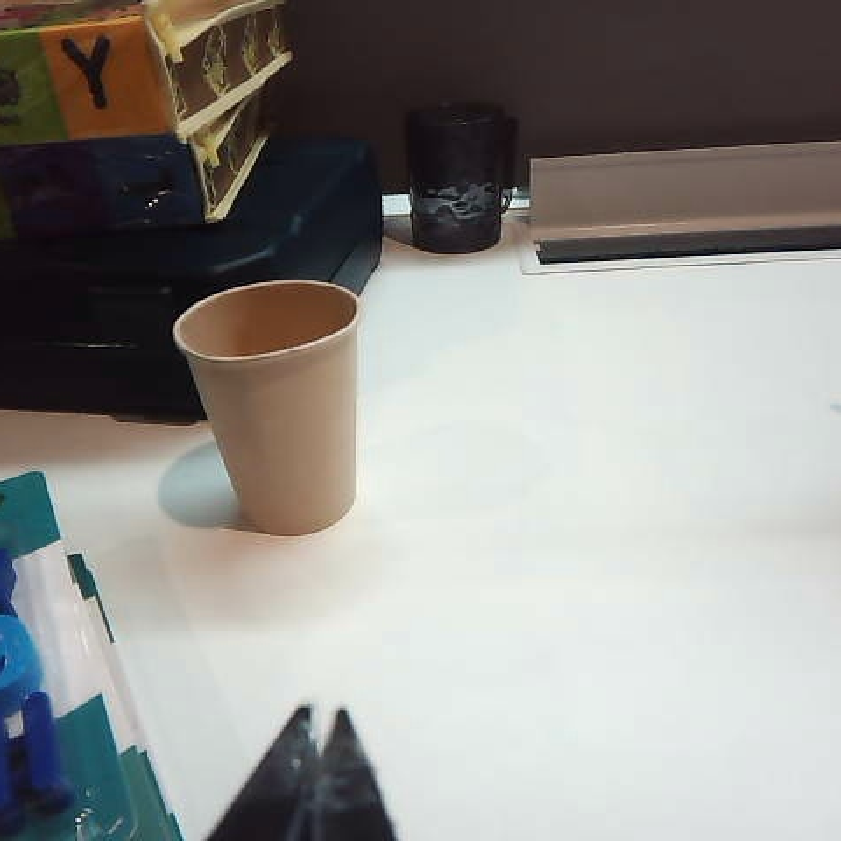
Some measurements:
<question>Fingertips to the beige paper cup, what's the distance? Reply in plain English.</question>
<answer>roughly 21.9 cm</answer>
